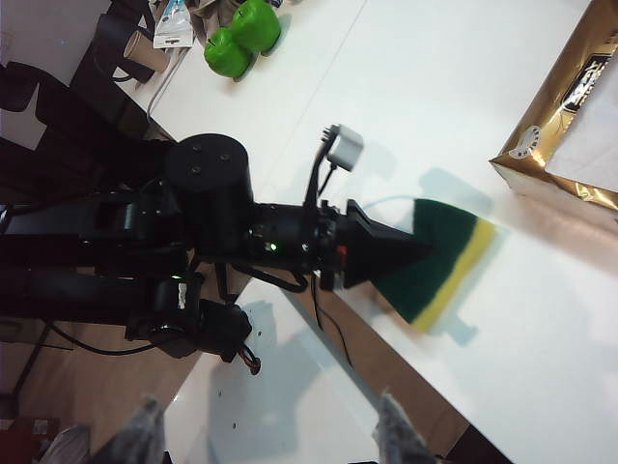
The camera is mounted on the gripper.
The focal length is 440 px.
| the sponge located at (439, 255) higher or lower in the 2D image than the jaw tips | higher |
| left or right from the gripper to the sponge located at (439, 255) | right |
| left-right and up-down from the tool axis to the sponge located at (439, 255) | right: 11.1 centimetres, down: 13.2 centimetres |
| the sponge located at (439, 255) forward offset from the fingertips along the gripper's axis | 24.9 centimetres |
